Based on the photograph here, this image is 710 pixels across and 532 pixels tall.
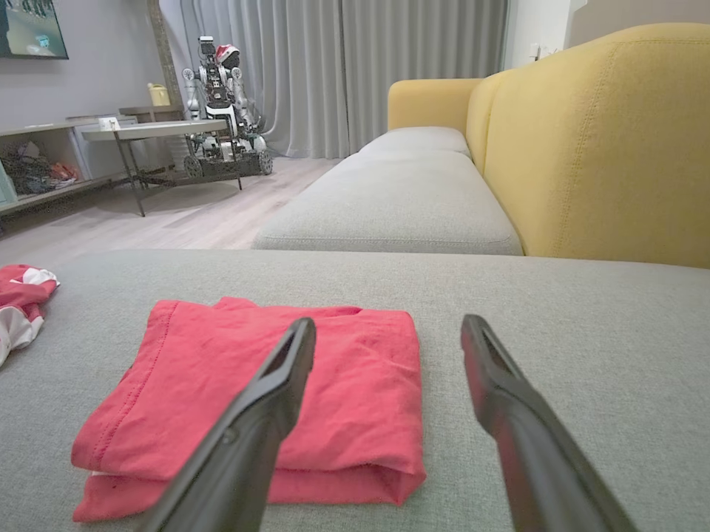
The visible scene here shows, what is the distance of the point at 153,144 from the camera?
337.0 centimetres

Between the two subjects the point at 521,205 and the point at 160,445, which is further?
the point at 521,205

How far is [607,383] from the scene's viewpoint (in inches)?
10.30

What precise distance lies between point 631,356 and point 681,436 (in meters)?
0.08

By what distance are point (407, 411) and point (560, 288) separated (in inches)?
10.95

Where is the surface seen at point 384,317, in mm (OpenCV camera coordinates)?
(25, 44, 307)

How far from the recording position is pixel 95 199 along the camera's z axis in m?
2.67

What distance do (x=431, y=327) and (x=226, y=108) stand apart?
10.176 feet

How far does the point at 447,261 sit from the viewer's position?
0.49 meters

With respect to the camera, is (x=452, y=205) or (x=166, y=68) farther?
(x=166, y=68)

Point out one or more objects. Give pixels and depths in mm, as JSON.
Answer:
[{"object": "yellow backrest", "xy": [618, 140], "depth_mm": 526}]

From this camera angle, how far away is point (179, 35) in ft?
12.36

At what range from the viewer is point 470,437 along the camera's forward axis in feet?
0.76

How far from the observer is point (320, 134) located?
4014mm

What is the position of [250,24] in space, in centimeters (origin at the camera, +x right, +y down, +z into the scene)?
(-100.7, -233.6, 376.8)

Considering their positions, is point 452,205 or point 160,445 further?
point 452,205

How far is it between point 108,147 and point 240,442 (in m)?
3.10

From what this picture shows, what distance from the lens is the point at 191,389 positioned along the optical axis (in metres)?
0.25
